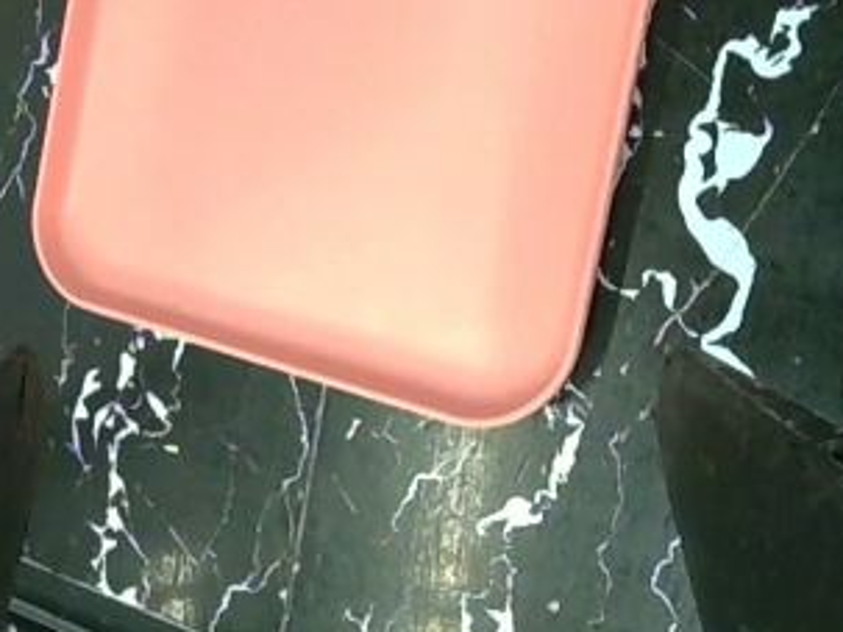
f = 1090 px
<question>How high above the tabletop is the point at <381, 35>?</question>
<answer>0.0 cm</answer>
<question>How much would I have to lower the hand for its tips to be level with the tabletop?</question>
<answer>19.7 cm</answer>
